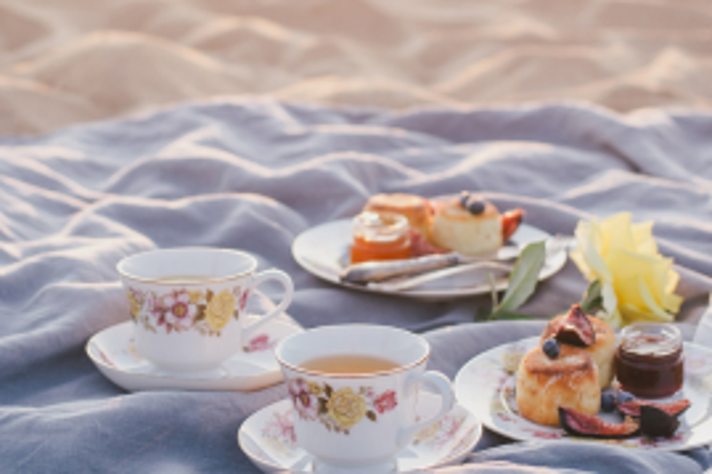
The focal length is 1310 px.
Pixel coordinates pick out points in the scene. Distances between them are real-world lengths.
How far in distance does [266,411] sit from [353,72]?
2530mm

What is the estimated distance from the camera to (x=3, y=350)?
226 centimetres

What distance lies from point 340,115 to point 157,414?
183cm

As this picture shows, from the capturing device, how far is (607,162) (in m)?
3.41

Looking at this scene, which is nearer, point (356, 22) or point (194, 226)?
point (194, 226)

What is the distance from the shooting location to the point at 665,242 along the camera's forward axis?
9.32 ft

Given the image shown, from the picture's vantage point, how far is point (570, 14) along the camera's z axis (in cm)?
497

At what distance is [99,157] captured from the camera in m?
3.40

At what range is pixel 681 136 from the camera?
3596 mm

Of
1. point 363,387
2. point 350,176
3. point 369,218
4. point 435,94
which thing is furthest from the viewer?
point 435,94

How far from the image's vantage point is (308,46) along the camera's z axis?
459 cm

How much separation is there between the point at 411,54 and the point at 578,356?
2655 mm

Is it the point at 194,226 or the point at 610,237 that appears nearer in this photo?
the point at 610,237

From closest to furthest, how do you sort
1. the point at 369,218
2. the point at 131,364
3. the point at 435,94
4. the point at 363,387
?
the point at 363,387
the point at 131,364
the point at 369,218
the point at 435,94

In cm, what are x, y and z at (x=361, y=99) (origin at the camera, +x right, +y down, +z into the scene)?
(2, -42, 403)

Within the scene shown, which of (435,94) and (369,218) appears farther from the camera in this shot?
(435,94)

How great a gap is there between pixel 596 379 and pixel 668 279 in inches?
20.0

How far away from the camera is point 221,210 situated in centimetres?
297

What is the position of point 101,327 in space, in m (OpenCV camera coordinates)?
(-0.47, 0.17, 2.40)

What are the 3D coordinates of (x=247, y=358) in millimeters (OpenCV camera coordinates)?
(-182, 203, 2199)

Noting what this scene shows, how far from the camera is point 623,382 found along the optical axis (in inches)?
83.6

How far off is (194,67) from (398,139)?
1031 mm

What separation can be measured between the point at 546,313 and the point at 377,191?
697 mm
